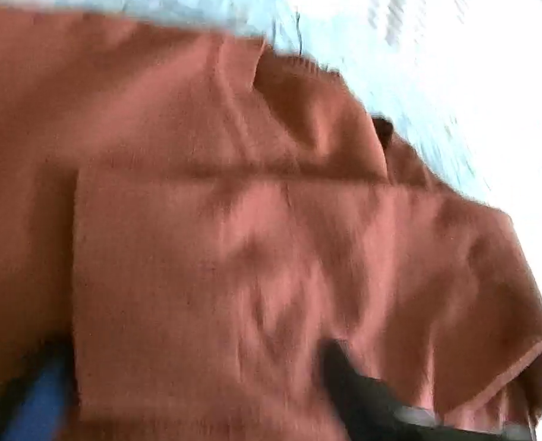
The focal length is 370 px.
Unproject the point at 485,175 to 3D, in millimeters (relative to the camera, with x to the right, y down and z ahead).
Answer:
(250, -54, 370)

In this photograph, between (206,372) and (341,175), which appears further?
(341,175)

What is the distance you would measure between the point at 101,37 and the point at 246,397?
0.540ft

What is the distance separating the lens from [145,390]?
0.312 feet

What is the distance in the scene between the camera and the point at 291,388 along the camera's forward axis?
0.127 meters

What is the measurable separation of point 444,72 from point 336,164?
0.314 meters

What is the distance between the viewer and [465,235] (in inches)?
9.91

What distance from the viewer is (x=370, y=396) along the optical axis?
0.082 m

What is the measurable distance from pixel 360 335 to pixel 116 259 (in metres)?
0.117

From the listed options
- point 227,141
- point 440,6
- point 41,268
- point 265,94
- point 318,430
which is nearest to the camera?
point 41,268

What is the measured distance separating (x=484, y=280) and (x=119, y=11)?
0.995ft

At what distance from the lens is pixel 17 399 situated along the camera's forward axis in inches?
2.39

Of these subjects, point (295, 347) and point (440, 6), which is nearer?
point (295, 347)

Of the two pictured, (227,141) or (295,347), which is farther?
(227,141)

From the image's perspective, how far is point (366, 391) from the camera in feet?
0.274

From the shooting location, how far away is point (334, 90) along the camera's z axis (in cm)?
21.3

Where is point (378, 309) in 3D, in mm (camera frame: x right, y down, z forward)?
(57, 44, 180)

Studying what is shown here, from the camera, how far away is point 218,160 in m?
0.153

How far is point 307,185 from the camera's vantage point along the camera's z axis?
0.171 metres

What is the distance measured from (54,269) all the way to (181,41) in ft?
0.410

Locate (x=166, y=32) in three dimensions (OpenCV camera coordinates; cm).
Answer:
(-4.8, -9.6, 16.3)

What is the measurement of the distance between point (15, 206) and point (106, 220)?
1.21 inches

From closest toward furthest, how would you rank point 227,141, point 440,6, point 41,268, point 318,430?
point 41,268, point 318,430, point 227,141, point 440,6
